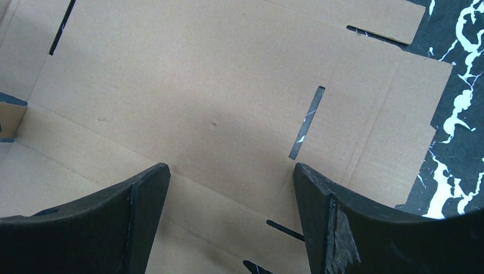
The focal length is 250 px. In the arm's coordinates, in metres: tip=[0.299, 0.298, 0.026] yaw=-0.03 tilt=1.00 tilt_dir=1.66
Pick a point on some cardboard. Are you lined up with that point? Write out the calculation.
Cardboard: at (177, 82)
Where the gripper would land if it went straight down: (233, 168)
Gap right in the image ≈ -0.039 m
Gap up in the image ≈ 0.059 m
Image right, in the arm's axes = (cos(yaw), sin(yaw)) = (cos(-0.03), sin(-0.03)) = (1.000, -0.030)
Image up, in the arm's axes = (-sin(yaw), cos(yaw)) = (0.030, 1.000)
Move = gap right × image right + gap up × image up = -0.039 × (1.000, -0.030) + 0.059 × (0.030, 1.000) = (-0.037, 0.060) m
New position = tip + move = (0.299, 0.298) + (-0.037, 0.060) = (0.262, 0.358) m
Length of the move = √((-0.037)² + 0.060²) = 0.070 m
Lined up (within 0.02 m)? 0.070 ≥ 0.02, so no
